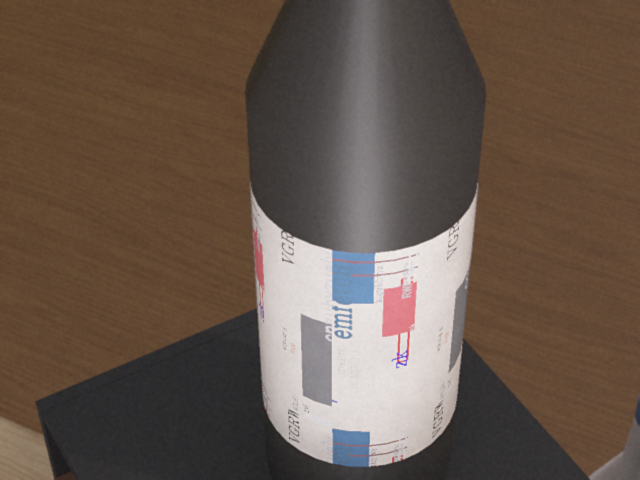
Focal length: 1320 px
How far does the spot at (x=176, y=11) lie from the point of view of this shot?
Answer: Approx. 276.8 cm.
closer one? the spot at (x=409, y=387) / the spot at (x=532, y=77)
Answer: The spot at (x=409, y=387).
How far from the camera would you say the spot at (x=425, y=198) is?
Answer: Approx. 40.4 cm.
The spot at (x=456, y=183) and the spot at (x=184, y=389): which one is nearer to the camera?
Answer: The spot at (x=456, y=183).
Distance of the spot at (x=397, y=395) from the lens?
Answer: Approx. 46.4 cm.
